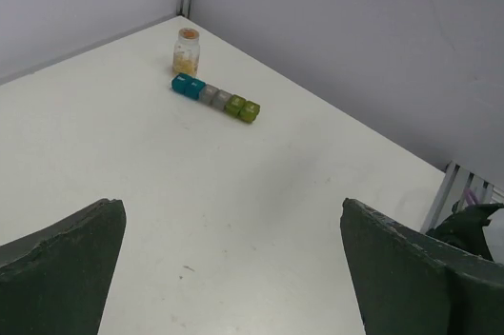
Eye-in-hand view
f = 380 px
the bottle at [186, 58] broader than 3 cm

yep

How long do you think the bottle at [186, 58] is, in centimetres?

8.4 cm

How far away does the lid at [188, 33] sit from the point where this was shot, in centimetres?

69.8 cm

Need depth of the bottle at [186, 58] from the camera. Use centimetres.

71.8 cm

